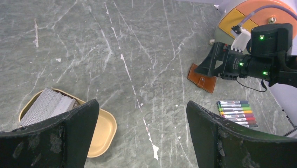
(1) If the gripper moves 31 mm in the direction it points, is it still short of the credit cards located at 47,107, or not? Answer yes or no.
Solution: Yes.
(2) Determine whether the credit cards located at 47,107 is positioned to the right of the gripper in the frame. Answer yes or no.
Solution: No.
